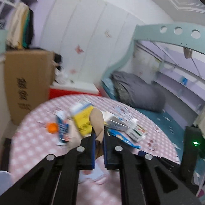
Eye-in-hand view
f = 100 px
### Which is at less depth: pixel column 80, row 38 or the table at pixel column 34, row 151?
the table at pixel column 34, row 151

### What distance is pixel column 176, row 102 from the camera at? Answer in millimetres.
1382 mm

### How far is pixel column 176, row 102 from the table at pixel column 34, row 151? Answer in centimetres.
193.1 cm

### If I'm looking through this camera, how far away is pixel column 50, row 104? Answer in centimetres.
30.4 cm

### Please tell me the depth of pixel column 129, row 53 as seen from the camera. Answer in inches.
57.1 in

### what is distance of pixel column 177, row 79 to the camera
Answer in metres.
1.354 m

